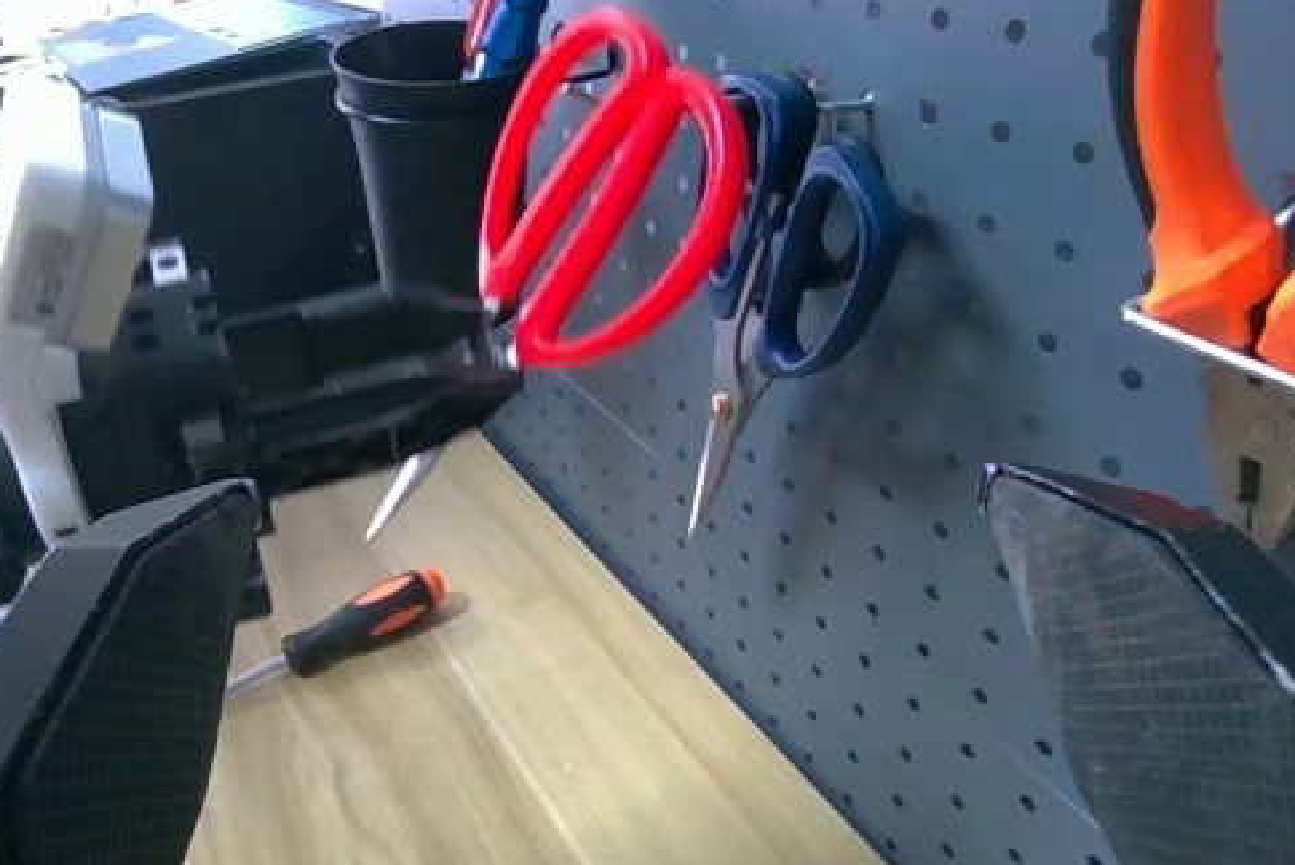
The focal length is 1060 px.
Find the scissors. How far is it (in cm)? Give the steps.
Pixel: (624, 140)
Endpoints: (568, 366), (658, 35)
Size in pixels = sqrt((658 - 568)^2 + (366 - 35)^2) = 343 px
Real size: about 8.3 cm
Depth = focal length * real size / size in pixels = 1060 * 8.3 / 343 = 25.7 cm
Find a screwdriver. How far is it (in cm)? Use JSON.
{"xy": [386, 614], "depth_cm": 52.1}
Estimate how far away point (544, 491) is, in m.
0.64
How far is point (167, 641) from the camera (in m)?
0.08
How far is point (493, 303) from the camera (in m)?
0.29
